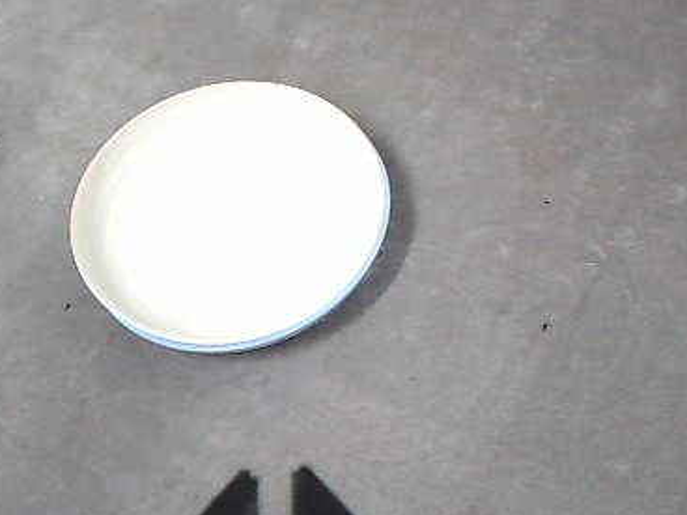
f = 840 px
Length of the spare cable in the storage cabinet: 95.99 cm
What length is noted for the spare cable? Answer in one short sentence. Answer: The spare cable is 95.99 cm long.
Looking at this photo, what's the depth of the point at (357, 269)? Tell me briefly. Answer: Approximately 50.2 centimeters.
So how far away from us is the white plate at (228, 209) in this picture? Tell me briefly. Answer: 54.5 centimeters from the camera.
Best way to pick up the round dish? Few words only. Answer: Grip it by the rim, keep level.
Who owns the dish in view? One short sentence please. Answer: I can't tell who owns it from the photo.
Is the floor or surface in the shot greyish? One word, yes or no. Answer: Yes
